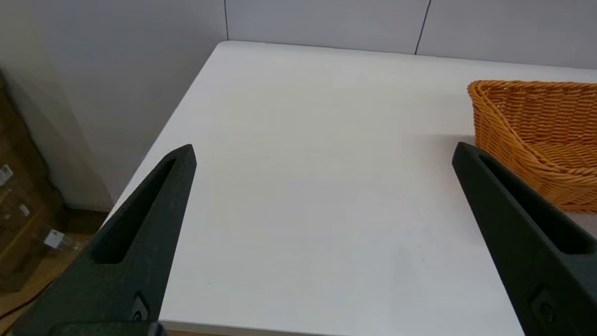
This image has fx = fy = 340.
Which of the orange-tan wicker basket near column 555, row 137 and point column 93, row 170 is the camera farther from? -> Point column 93, row 170.
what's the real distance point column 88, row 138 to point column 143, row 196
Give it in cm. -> 100.4 cm.
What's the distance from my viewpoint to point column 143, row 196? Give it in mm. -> 93 mm.
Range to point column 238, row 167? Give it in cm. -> 42.4 cm.
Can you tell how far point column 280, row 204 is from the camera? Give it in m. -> 0.384 m.
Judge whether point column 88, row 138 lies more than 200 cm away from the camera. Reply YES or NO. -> NO.
